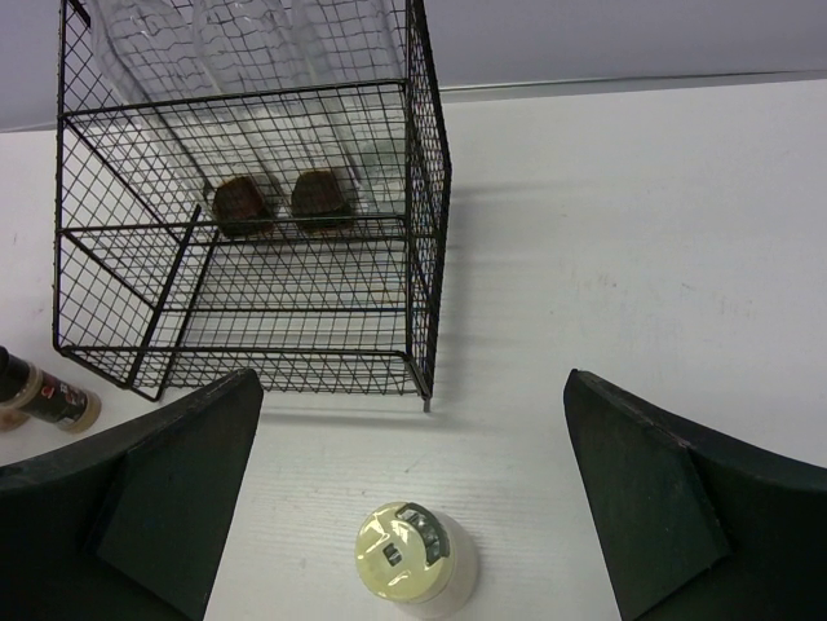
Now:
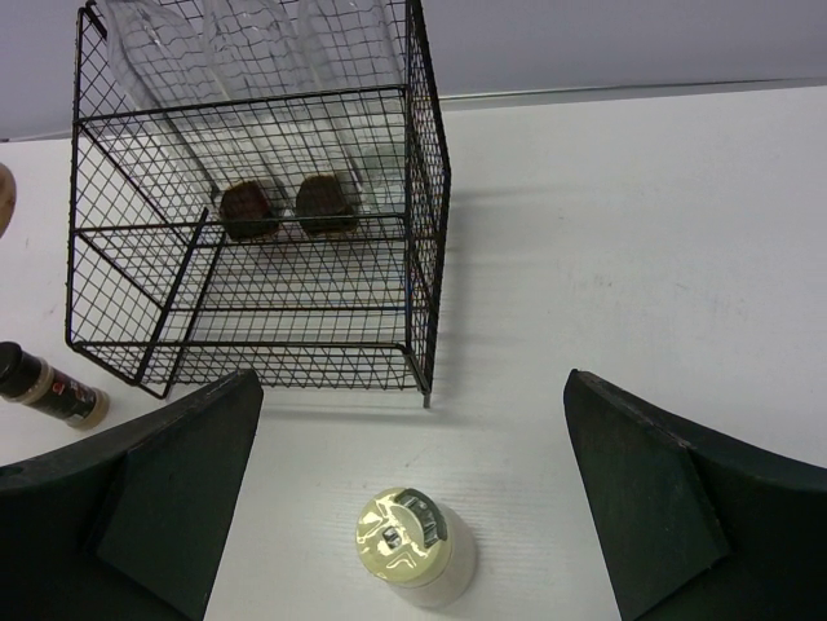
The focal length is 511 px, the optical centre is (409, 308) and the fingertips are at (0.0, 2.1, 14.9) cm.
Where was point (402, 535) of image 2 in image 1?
[403, 551]
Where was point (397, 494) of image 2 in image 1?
[398, 509]
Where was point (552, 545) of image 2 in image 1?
[555, 553]
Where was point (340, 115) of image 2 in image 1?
[337, 110]
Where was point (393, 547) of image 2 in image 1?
[394, 564]
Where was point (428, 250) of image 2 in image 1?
[428, 249]
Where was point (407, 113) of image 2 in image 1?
[407, 108]
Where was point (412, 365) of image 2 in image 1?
[412, 371]
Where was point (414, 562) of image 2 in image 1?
[415, 579]
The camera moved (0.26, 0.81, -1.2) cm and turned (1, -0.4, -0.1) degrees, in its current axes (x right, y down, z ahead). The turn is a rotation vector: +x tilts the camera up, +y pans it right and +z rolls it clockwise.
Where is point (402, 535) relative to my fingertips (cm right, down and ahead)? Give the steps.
In image 1: (403, 551)
Lens distortion: small
Without the rotation = (403, 551) rotated by (-1, 0.4, 0.1) degrees = (406, 562)
Disparity in y = 562 - 535 = 27 px
Pixels from centre = 562 - 308 = 254 px
Depth = (focal length × move down - pixels from centre × move ahead) / disparity = (511 × 0.81 - 254 × (-1.2)) / 27 = (413.91 - (-304.8)) / 27 = 718.71 / 27 = 26.6 cm
Right of the camera = (x - centre x) × depth / focal length = (402 - 409) × 26.6 / 511 = -0.4 cm
Down from the camera = (y - centre y) × depth / focal length = (535 - 308) × 26.6 / 511 = 11.8 cm
Offset = (right, down, depth) - fingertips = (-0.4, 11.8, 26.6) - (0.0, 2.1, 14.9) = (-0.4, 9.7, 11.7) cm
Between the fingers? no
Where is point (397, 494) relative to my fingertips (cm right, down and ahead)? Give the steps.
In image 1: (398, 509)
Lens distortion: small
Without the rotation = (398, 509) rotated by (-1, 0.4, 0.1) degrees = (401, 519)
Disparity in y = 519 - 494 = 25 px
Pixels from centre = 519 - 308 = 211 px
Depth = (focal length × move down - pixels from centre × move ahead) / disparity = (511 × 0.81 - 211 × (-1.2)) / 25 = (413.91 - (-253.2)) / 25 = 667.11 / 25 = 26.7 cm
Right of the camera = (x - centre x) × depth / focal length = (397 - 409) × 26.7 / 511 = -0.6 cm
Down from the camera = (y - centre y) × depth / focal length = (494 - 308) × 26.7 / 511 = 9.7 cm
Offset = (right, down, depth) - fingertips = (-0.6, 9.7, 26.7) - (0.0, 2.1, 14.9) = (-0.6, 7.6, 11.8) cm
Between the fingers? no
